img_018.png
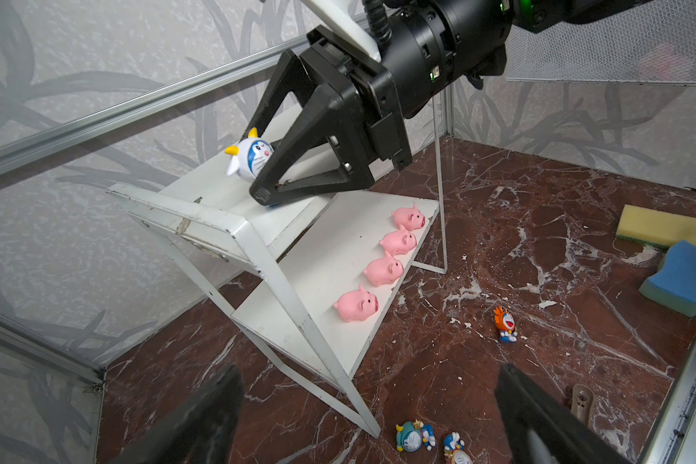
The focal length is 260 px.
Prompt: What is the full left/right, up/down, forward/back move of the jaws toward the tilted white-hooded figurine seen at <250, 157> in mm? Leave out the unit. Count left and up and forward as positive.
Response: (74, 52, 107)

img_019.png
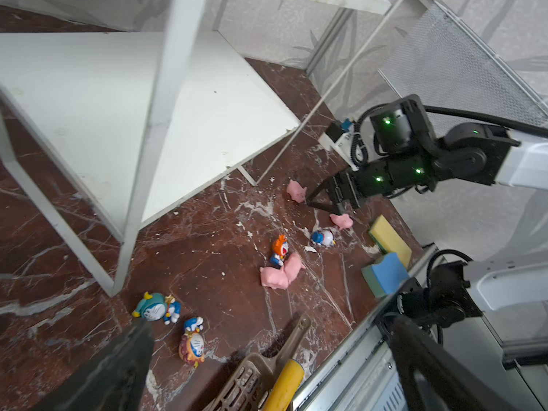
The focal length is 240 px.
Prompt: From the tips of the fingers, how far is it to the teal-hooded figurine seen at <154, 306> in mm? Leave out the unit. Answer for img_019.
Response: 244

